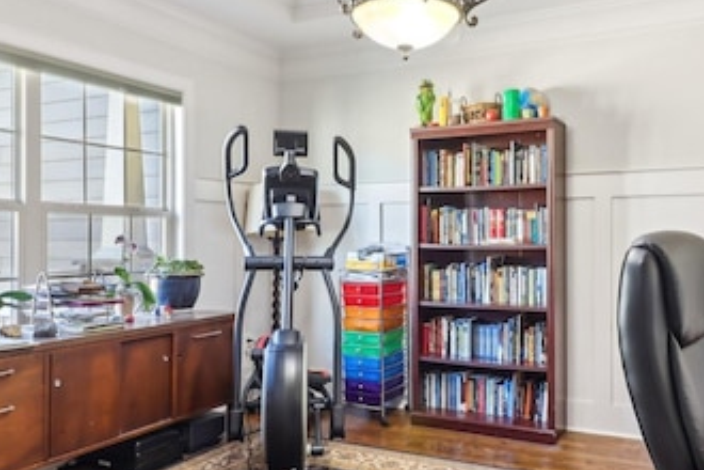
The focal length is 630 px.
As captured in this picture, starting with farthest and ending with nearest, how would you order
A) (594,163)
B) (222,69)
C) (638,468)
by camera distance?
1. (222,69)
2. (594,163)
3. (638,468)

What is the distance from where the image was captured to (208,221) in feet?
13.6

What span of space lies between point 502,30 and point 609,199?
1.23 metres

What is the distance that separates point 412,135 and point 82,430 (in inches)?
94.1

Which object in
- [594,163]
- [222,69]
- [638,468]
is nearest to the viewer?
[638,468]

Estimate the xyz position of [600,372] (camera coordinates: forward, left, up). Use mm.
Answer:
(3528, -1458, -805)

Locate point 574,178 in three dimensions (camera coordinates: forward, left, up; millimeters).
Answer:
(3616, -1323, 331)

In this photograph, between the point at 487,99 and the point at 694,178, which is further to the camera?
the point at 487,99

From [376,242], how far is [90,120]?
188cm

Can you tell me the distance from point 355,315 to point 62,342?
1.79 m

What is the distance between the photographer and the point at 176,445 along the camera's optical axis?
326 cm

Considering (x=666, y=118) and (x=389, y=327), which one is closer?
(x=666, y=118)

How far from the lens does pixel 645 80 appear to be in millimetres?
3418

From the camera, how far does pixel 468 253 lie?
4.00 m

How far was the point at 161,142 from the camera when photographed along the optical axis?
3.98 meters

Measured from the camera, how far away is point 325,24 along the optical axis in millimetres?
4088

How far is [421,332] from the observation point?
12.7 feet

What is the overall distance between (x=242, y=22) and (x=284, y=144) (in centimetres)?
128

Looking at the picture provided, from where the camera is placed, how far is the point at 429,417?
12.2 ft

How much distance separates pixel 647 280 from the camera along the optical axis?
4.14ft

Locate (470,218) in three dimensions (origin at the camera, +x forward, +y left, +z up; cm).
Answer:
(380, -74, 9)

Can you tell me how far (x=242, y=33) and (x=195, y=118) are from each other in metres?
0.72

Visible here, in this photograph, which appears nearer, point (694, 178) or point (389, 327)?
point (694, 178)
